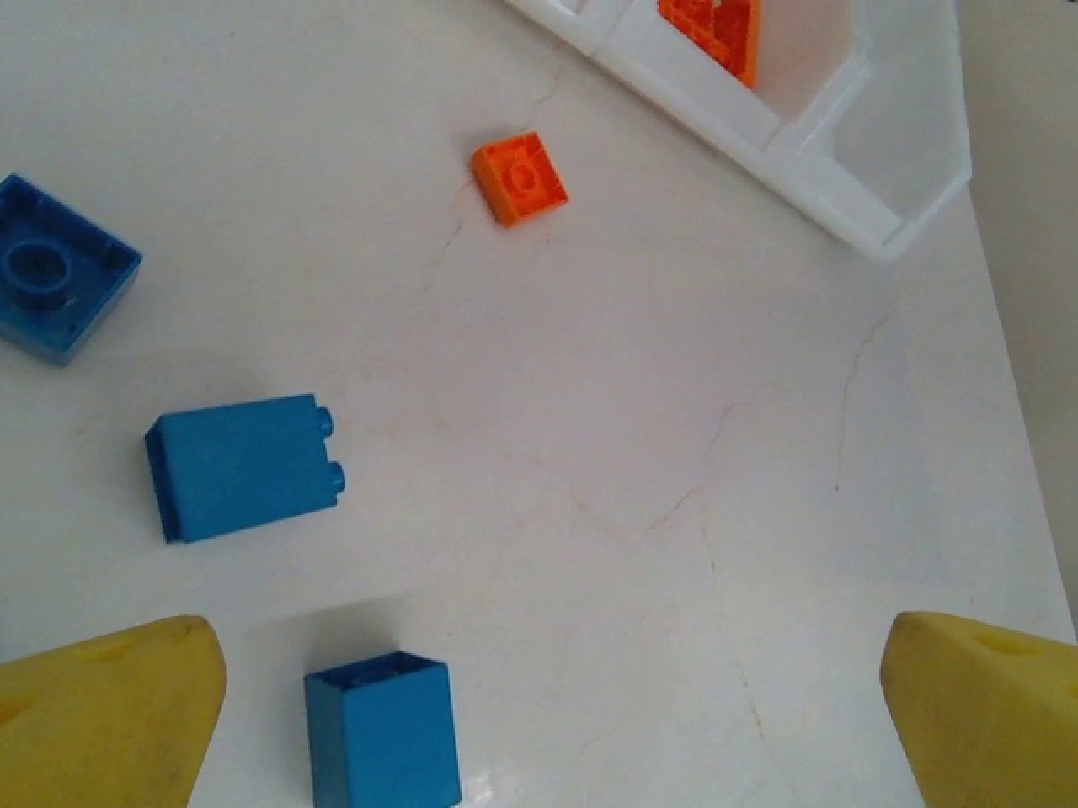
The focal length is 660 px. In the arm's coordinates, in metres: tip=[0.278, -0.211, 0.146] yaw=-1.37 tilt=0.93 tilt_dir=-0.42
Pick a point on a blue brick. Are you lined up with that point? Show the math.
Blue brick: pixel (379, 714)
Going straight down, the gripper lands at: (280, 616)
Offset right in the picture ~ 0.020 m
Offset up in the picture ~ -0.024 m
Picture right, in the arm's axes = (cos(yaw), sin(yaw)) = (cos(-1.37), sin(-1.37)) = (0.199, -0.980)
Picture up, in the arm's axes = (-sin(yaw), cos(yaw)) = (0.980, 0.199)
Move = offset right * picture right + offset up * picture up = 0.020 * (0.199, -0.980) + (-0.024) * (0.980, 0.199) = (-0.020, -0.024) m
Goal = tip + move = (0.278, -0.211) + (-0.020, -0.024) = (0.258, -0.235) m
Distance to move = sqrt((-0.020)**2 + (-0.024)**2) = 0.031 m
Lined up (within 0.02 m)? 0.031 >= 0.02, so no
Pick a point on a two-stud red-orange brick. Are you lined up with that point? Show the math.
Two-stud red-orange brick: pixel (522, 186)
Going straight down, the gripper lands at: (280, 616)
Offset right in the picture ~ 0.076 m
Offset up in the picture ~ 0.165 m
Picture right, in the arm's axes = (cos(yaw), sin(yaw)) = (cos(-1.37), sin(-1.37)) = (0.199, -0.980)
Picture up, in the arm's axes = (-sin(yaw), cos(yaw)) = (0.980, 0.199)
Move = offset right * picture right + offset up * picture up = 0.076 * (0.199, -0.980) + 0.165 * (0.980, 0.199) = (0.177, -0.042) m
Goal = tip + move = (0.278, -0.211) + (0.177, -0.042) = (0.455, -0.253) m
Distance to move = sqrt(0.177**2 + (-0.042)**2) = 0.182 m
Lined up (within 0.02 m)? 0.182 >= 0.02, so no
